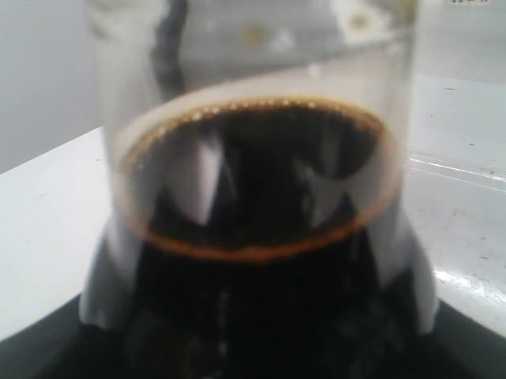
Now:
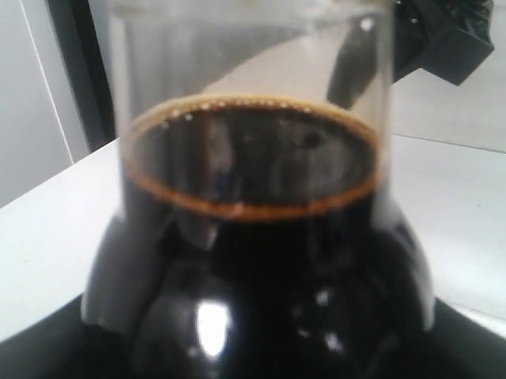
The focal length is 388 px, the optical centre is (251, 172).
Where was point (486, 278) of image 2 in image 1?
out of view
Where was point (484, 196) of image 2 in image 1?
out of view
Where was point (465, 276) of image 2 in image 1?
out of view
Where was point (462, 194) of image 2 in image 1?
out of view
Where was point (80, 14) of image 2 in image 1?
out of view
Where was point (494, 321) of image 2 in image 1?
out of view
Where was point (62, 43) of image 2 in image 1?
out of view
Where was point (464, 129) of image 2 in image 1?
out of view
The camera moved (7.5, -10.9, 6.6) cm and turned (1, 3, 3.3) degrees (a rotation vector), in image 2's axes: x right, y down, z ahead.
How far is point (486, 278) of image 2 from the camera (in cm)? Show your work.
Match in image 1: out of view, so can't triangulate
Depth ≈ 34.0 cm
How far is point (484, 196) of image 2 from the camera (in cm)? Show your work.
Match in image 1: out of view, so can't triangulate
Depth ≈ 44.1 cm
